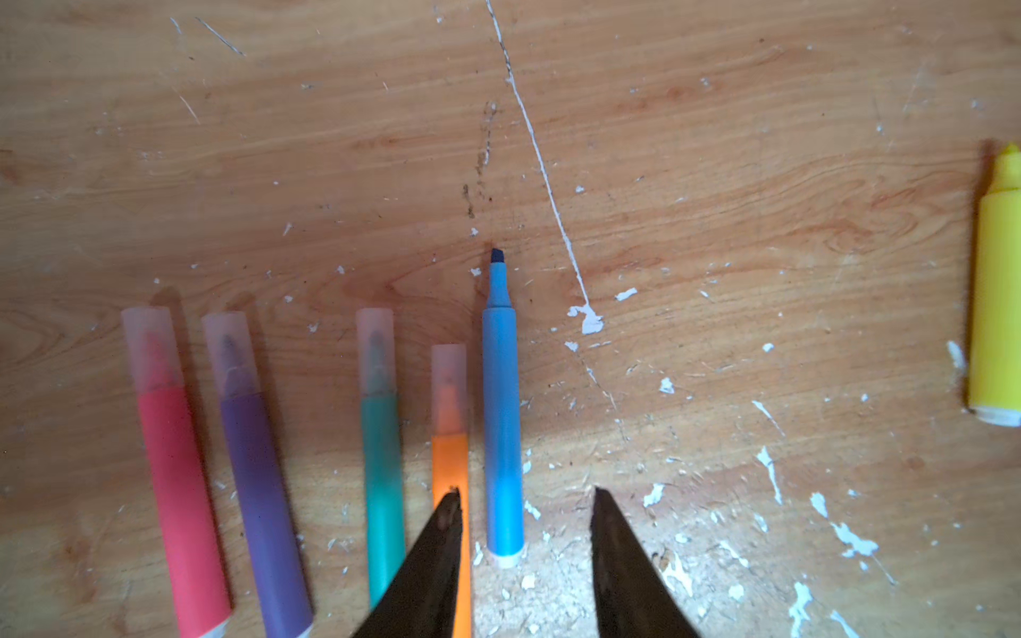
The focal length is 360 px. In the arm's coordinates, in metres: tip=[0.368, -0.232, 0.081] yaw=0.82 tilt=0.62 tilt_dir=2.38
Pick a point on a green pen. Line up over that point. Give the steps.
Green pen: pixel (374, 320)
Spot straight below the gripper: (514, 460)
Offset right in the picture ≈ -0.062 m
Offset up in the picture ≈ 0.054 m
Picture right, in the arm's axes = (cos(yaw), sin(yaw)) = (cos(0.82), sin(0.82)) = (0.682, 0.731)
Picture up, in the arm's axes = (-sin(yaw), cos(yaw)) = (-0.731, 0.682)
Move = offset right × picture right + offset up × picture up = -0.062 × (0.682, 0.731) + 0.054 × (-0.731, 0.682) = (-0.082, -0.008) m
Target = tip + move = (0.368, -0.232) + (-0.082, -0.008) = (0.286, -0.240) m
Length of the move = √((-0.082)² + (-0.008)²) = 0.082 m
Lined up before the move (within 0.02 m)? 0.082 ≥ 0.02, so no
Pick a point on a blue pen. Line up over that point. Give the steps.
Blue pen: pixel (505, 508)
Spot straight below the gripper: (514, 460)
Offset right in the picture ≈ -0.004 m
Offset up in the picture ≈ -0.018 m
Picture right, in the arm's axes = (cos(yaw), sin(yaw)) = (cos(0.82), sin(0.82)) = (0.682, 0.731)
Picture up, in the arm's axes = (-sin(yaw), cos(yaw)) = (-0.731, 0.682)
Move = offset right × picture right + offset up × picture up = -0.004 × (0.682, 0.731) + (-0.018) × (-0.731, 0.682) = (0.010, -0.015) m
Target = tip + move = (0.368, -0.232) + (0.010, -0.015) = (0.378, -0.247) m
Length of the move = √(0.010² + (-0.015)²) = 0.018 m
Lined up before the move (within 0.02 m)? 0.018 < 0.02, so yes
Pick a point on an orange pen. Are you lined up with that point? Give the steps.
Orange pen: pixel (448, 355)
Spot straight below the gripper: (514, 460)
Offset right in the picture ≈ -0.030 m
Offset up in the picture ≈ 0.041 m
Picture right, in the arm's axes = (cos(yaw), sin(yaw)) = (cos(0.82), sin(0.82)) = (0.682, 0.731)
Picture up, in the arm's axes = (-sin(yaw), cos(yaw)) = (-0.731, 0.682)
Move = offset right × picture right + offset up × picture up = -0.030 × (0.682, 0.731) + 0.041 × (-0.731, 0.682) = (-0.050, 0.006) m
Target = tip + move = (0.368, -0.232) + (-0.050, 0.006) = (0.318, -0.226) m
Length of the move = √((-0.050)² + 0.006²) = 0.050 m
Lined up (within 0.02 m)? 0.050 ≥ 0.02, so no
